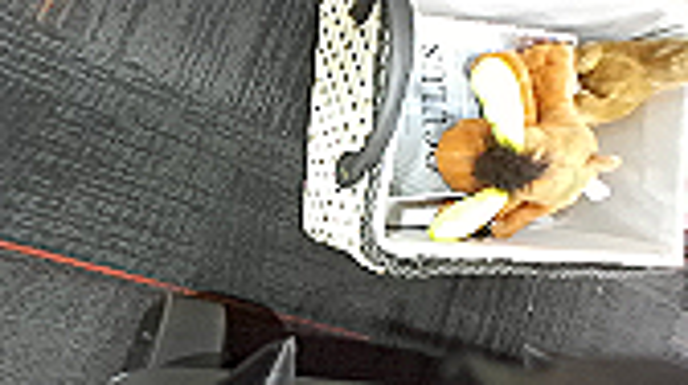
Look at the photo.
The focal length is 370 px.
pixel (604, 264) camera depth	37 centimetres.
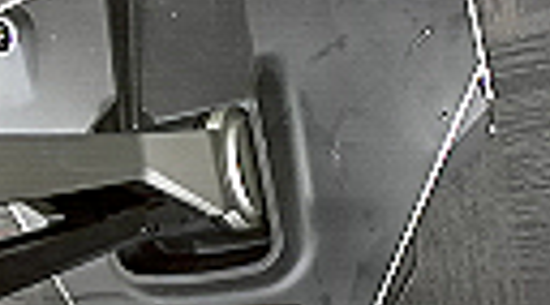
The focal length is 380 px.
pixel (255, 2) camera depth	44 centimetres.
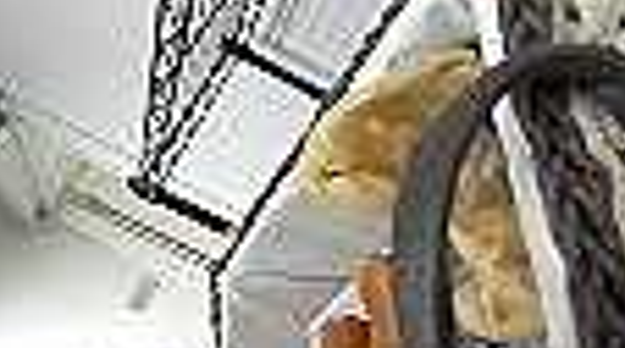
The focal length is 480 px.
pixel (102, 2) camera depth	105 centimetres.
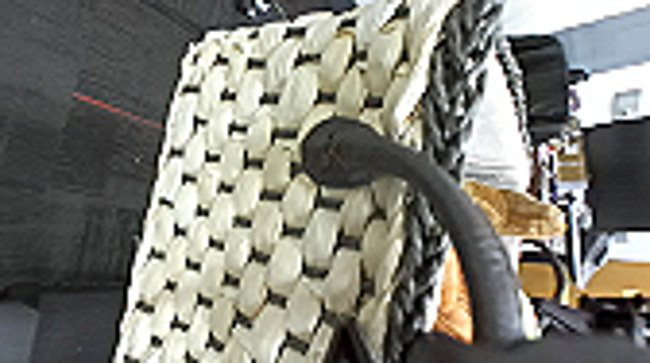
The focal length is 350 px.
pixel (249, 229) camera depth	17 centimetres.
